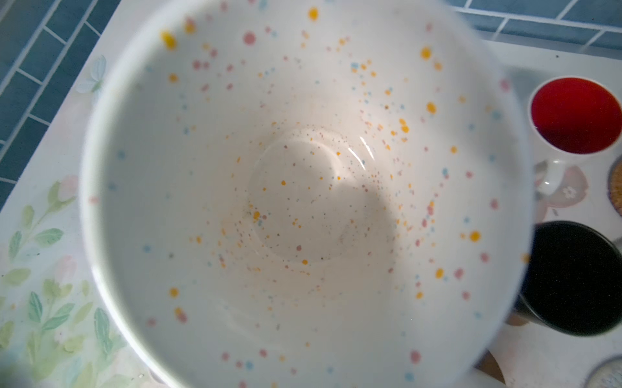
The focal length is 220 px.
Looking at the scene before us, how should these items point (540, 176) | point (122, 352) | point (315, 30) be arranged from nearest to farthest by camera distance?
point (315, 30)
point (540, 176)
point (122, 352)

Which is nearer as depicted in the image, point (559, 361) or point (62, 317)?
point (559, 361)

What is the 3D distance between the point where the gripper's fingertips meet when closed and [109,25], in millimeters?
710

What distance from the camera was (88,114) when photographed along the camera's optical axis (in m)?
0.43

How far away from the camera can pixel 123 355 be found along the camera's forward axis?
306mm

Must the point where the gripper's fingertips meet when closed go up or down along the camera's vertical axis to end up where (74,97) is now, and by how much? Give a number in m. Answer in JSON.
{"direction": "up", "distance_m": 0.248}

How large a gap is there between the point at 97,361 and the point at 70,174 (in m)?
0.31

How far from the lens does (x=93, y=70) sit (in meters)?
0.45

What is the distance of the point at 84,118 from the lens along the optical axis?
427 millimetres

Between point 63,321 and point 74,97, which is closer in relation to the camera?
point 63,321

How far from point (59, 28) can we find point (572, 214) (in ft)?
3.06

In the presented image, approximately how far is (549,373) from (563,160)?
21.6 cm

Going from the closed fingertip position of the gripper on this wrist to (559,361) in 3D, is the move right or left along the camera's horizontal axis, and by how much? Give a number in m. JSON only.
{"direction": "right", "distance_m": 0.271}

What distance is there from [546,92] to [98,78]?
0.73 metres

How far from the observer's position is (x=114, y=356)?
1.008ft

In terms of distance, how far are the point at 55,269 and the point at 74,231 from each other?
0.06 meters

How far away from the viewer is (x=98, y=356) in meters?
0.31

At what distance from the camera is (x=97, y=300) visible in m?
0.33

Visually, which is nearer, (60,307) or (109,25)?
(60,307)

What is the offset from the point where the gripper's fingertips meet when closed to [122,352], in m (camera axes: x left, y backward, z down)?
(0.270, -0.211, 0.148)

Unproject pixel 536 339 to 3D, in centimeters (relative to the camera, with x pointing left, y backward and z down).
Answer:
(-25.3, -24.6, 14.6)

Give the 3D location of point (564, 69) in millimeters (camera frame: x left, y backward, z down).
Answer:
(-364, -316, -179)

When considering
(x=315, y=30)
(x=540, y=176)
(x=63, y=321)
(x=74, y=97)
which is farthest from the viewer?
(x=74, y=97)

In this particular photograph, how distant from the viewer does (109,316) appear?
0.32m

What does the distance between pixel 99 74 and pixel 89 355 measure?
48.3cm

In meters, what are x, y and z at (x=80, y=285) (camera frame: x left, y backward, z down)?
(0.369, -0.344, 0.125)

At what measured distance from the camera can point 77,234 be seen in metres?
0.37
